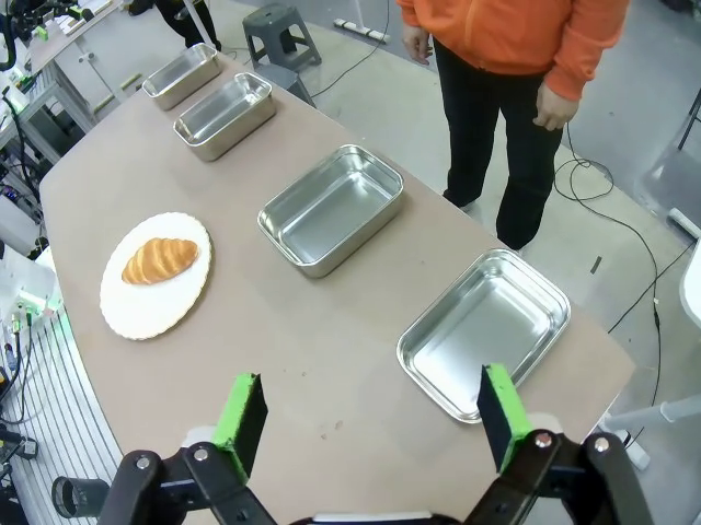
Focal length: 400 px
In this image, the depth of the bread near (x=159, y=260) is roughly 54.5 cm.
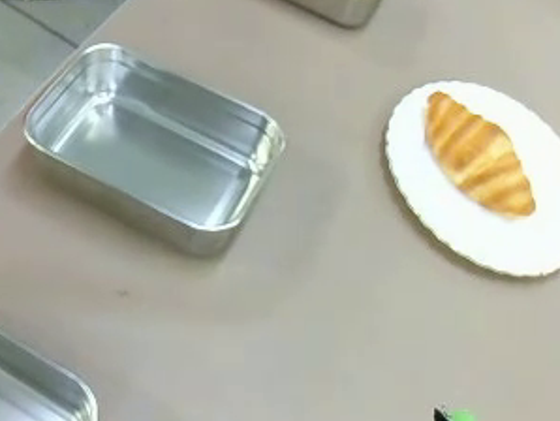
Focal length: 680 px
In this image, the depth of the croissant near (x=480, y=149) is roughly 60.8 cm.
